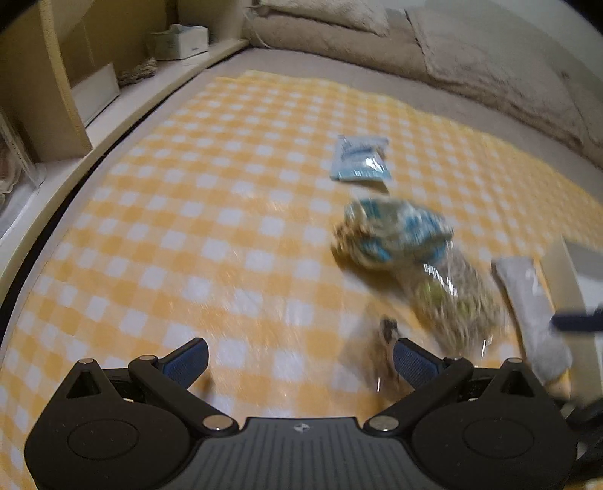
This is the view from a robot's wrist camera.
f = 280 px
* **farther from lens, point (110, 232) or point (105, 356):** point (110, 232)
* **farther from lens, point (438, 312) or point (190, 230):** point (190, 230)
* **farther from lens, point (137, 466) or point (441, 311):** point (441, 311)
